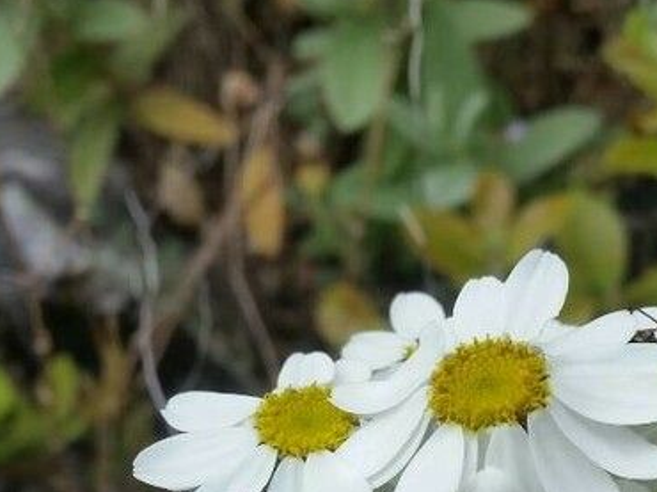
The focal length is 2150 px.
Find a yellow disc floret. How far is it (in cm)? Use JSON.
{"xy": [489, 384], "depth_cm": 19.0}
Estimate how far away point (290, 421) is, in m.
0.199
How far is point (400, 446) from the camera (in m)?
0.189
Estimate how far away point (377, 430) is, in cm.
19.2
